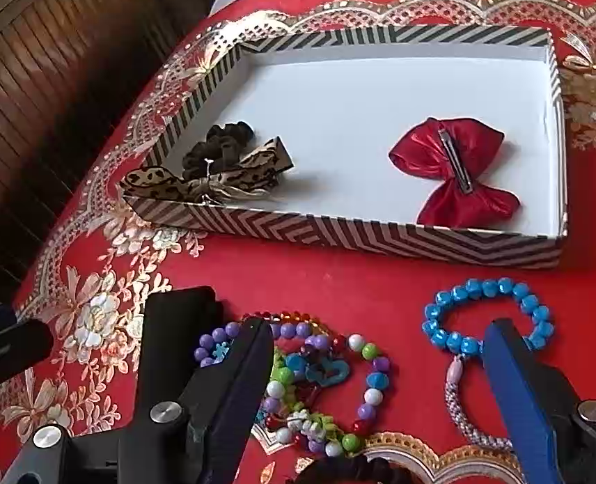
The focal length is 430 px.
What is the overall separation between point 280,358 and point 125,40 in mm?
629

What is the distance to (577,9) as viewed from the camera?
1.035 feet

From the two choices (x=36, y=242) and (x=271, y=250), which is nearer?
(x=271, y=250)

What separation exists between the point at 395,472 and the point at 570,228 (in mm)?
179

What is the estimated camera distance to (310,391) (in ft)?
0.744

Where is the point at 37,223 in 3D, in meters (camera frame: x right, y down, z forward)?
(-0.376, -0.020, 0.533)

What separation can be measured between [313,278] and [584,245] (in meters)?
0.173

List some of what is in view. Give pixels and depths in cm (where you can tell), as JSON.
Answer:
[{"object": "black flat case", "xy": [172, 322], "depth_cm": 26.2}, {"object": "leopard bow", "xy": [225, 179], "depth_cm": 32.9}, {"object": "red bow clip", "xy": [459, 170], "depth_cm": 25.4}, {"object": "pink bracelet", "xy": [458, 414]}, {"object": "striped box lid", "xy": [340, 236], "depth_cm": 26.3}, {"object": "blue bead bracelet", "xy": [485, 316]}]

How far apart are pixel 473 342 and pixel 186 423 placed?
167mm

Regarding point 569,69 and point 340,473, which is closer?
point 340,473

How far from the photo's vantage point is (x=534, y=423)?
71 millimetres

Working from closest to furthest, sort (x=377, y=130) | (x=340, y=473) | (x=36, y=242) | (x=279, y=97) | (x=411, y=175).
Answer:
(x=340, y=473)
(x=411, y=175)
(x=377, y=130)
(x=279, y=97)
(x=36, y=242)

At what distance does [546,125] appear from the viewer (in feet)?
0.905

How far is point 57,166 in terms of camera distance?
0.555 metres

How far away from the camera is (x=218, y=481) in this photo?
0.071m

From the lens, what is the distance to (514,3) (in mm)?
342

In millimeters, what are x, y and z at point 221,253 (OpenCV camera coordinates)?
(-58, 9, 318)

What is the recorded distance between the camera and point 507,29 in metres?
0.310
